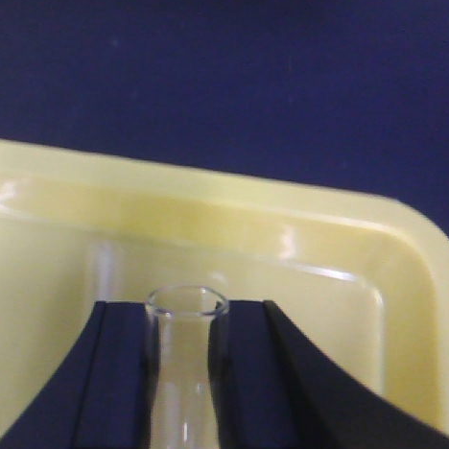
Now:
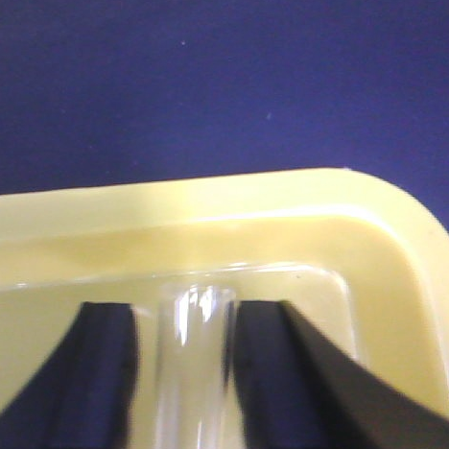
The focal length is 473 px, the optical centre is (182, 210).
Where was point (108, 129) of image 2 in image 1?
[223, 146]
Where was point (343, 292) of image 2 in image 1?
[376, 300]
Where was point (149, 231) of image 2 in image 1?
[242, 211]
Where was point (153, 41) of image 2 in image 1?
[269, 94]
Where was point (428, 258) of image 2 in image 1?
[445, 276]
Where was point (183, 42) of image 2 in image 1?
[292, 99]
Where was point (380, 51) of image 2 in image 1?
[442, 137]
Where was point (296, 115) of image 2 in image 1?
[367, 167]
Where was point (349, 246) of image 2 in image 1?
[387, 261]
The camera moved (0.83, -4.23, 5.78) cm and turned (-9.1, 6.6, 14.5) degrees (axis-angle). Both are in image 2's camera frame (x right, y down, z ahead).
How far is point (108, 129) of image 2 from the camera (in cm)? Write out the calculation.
Same point in image 1: (223, 146)
Lens distortion: small
Without the rotation = (223, 146) rotated by (9.1, -6.6, -14.5) degrees = (142, 66)
Shift in y = 66 - 129 = -63 px
Pixels from centre = 66 - 210 = -144 px
Depth = (focal length * move down - pixels from centre * move ahead) / shift = (473 * (-4.23) - (-144) * 5.78) / (-63) = (-2000.79 - (-832.32)) / (-63) = -1168.47 / (-63) = 18.5 cm
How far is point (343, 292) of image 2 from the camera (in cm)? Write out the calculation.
Same point in image 1: (376, 300)
Lens distortion: small
Without the rotation = (376, 300) rotated by (9.1, -6.6, -14.5) degrees = (320, 181)
Shift in y = 181 - 292 = -111 px
Pixels from centre = 181 - 210 = -29 px
Depth = (focal length * move down - pixels from centre * move ahead) / shift = (473 * (-4.23) - (-29) * 5.78) / (-111) = (-2000.79 - (-167.62)) / (-111) = -1833.17 / (-111) = 16.5 cm
